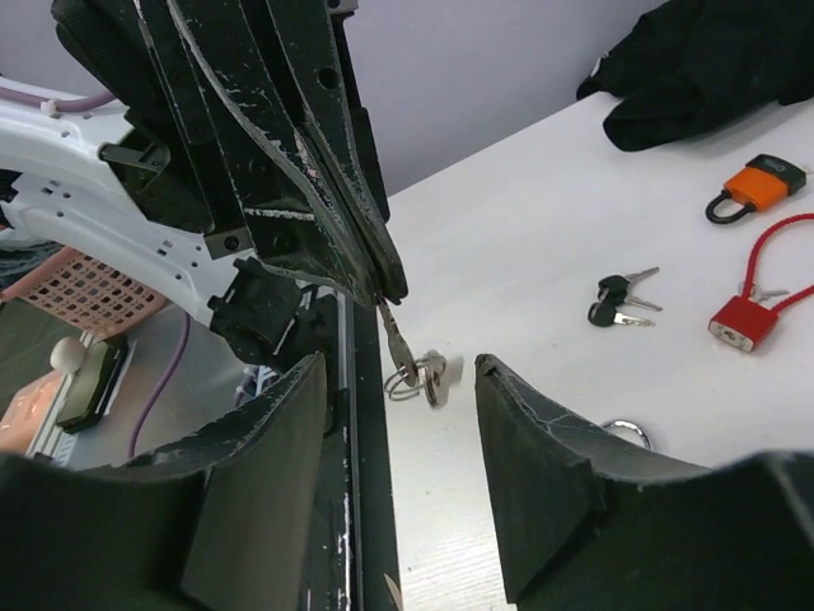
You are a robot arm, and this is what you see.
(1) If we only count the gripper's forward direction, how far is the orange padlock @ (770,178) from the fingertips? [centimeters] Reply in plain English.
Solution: 26.5 cm along the approach axis.
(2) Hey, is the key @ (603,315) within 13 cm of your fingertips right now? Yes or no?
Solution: no
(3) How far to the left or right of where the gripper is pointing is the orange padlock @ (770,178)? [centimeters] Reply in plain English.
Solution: About 31.2 cm right.
